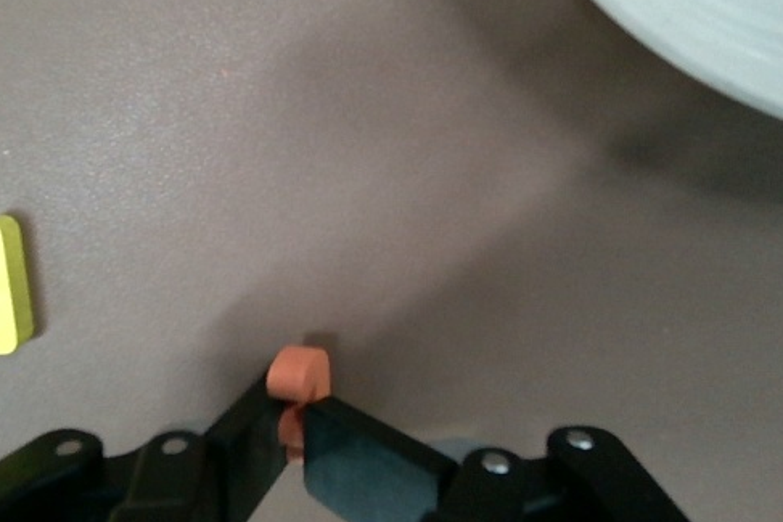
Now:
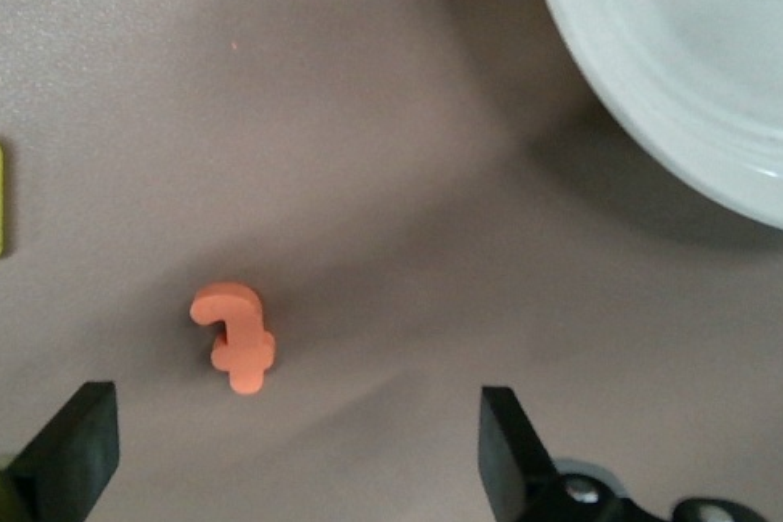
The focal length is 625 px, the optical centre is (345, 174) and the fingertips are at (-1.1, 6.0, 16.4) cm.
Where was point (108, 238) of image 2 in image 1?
[137, 301]
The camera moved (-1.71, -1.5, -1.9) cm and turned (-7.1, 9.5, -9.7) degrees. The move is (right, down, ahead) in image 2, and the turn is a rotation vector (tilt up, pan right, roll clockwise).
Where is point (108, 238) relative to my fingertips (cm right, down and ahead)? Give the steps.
In image 1: (137, 301)
Lens distortion: small
With the camera's turn undone = (137, 301) rotated by (7.1, -9.5, 9.7) degrees = (5, 181)
Parallax in x = 5 - 108 = -103 px
Pixels from centre = 5 - 345 = -340 px
Depth = (focal length × move right - pixels from centre × move ahead) / parallax = (625 × (-1.71) - (-340) × (-1.9)) / (-103) = (-1068.75 - 646) / (-103) = -1714.75 / (-103) = 16.6 cm
Right of the camera = (x - centre x) × depth / focal length = (108 - 345) × 16.6 / 625 = -6.3 cm
Down from the camera = (y - centre y) × depth / focal length = (238 - 174) × 16.6 / 625 = 1.7 cm
Offset = (right, down, depth) - fingertips = (-6.3, 1.7, 16.6) - (-1.1, 6.0, 16.4) = (-5.2, -4.3, 0.2) cm
Between the fingers? no
